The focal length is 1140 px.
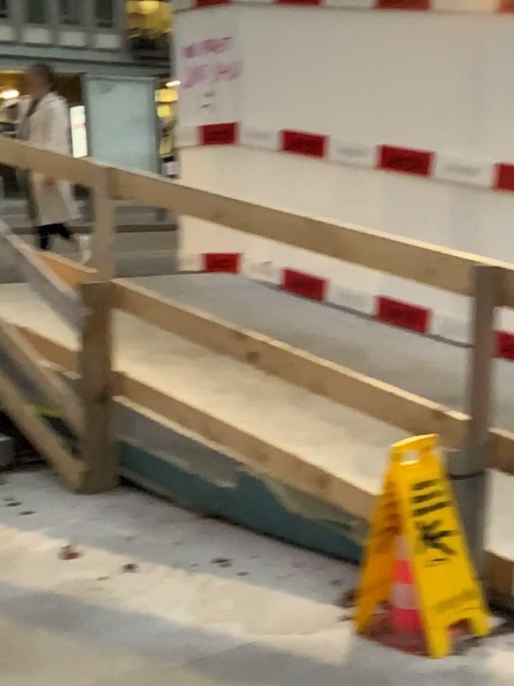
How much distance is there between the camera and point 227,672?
3278mm

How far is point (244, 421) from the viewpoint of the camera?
4.82 meters

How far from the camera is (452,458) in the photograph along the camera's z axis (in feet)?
11.6

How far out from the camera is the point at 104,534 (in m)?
4.75

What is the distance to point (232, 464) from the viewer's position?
488 cm

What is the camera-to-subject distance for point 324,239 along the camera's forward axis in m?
4.13

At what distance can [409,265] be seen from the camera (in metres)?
3.76

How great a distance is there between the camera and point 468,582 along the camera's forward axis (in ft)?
11.2

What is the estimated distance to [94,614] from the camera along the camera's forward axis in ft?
12.5
